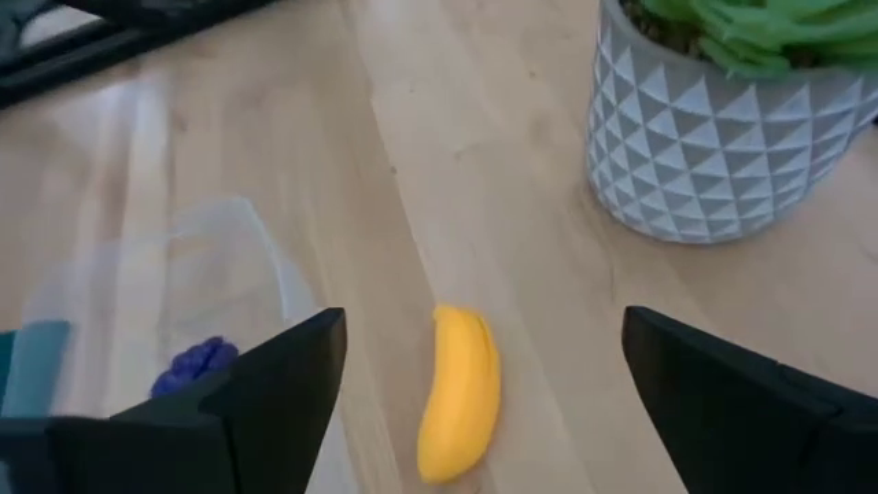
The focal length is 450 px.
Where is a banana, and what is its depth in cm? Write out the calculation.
Pixel: (461, 410)
Edge pixels: (431, 393), (500, 402)
Size in pixels = sqrt((500 - 431)**2 + (402 - 393)**2) = 70 px
Physical size ~ 3.6 cm
Distance from the camera = focal length * physical size / size in pixels = 450 * 3.6 / 70 = 23.1 cm
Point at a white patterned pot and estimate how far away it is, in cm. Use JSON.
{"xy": [715, 146], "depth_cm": 19.2}
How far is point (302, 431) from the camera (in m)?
0.08
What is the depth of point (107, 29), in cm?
50.9
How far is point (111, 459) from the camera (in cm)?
4.0
